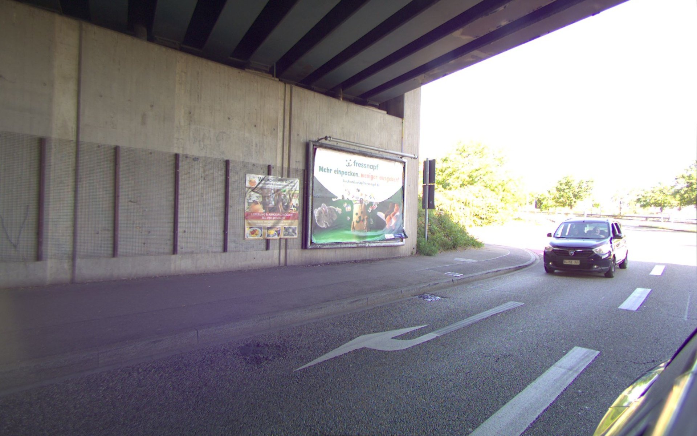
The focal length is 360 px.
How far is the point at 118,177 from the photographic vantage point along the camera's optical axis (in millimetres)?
6703

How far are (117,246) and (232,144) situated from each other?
3.05 m

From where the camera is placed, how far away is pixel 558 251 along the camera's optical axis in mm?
10374

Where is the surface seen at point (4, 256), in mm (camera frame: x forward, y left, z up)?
(5751, 5423, -655)

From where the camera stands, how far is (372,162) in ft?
35.7

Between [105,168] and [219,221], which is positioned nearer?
[105,168]

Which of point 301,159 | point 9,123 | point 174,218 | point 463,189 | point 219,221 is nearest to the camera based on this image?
point 9,123

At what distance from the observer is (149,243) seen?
7.10 m

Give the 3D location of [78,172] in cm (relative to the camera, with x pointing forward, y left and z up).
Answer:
(636, 468, 70)

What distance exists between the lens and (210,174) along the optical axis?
786 cm

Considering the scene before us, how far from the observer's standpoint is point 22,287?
577cm

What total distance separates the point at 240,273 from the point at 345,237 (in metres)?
3.41

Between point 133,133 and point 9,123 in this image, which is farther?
point 133,133

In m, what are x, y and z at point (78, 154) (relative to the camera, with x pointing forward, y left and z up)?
(6.35, 4.67, 1.00)

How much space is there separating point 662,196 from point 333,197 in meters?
67.2

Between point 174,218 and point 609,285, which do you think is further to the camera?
point 609,285

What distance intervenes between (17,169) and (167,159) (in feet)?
7.47

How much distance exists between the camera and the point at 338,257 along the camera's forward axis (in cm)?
1020

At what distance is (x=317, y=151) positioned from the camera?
9.59 metres

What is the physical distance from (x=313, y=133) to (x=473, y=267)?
5.65 metres

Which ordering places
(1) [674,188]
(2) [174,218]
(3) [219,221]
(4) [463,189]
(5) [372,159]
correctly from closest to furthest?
(2) [174,218] < (3) [219,221] < (5) [372,159] < (4) [463,189] < (1) [674,188]

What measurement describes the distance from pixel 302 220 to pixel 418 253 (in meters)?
4.79

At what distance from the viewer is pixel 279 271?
27.1ft
